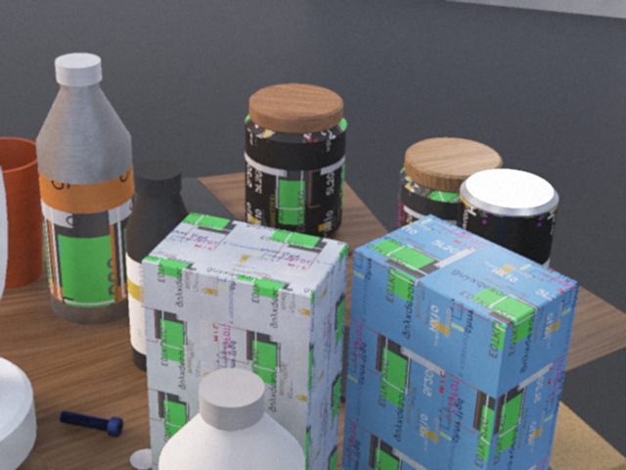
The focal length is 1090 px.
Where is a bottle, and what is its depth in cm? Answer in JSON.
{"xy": [85, 196], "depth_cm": 74.9}
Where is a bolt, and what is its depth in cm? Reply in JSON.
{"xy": [94, 422], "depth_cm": 68.4}
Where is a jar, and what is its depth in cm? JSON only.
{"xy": [294, 160], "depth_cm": 87.0}
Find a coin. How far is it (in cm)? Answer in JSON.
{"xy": [141, 459], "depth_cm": 66.5}
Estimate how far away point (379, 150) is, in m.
2.925
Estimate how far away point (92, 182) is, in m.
0.745
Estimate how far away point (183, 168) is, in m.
2.784
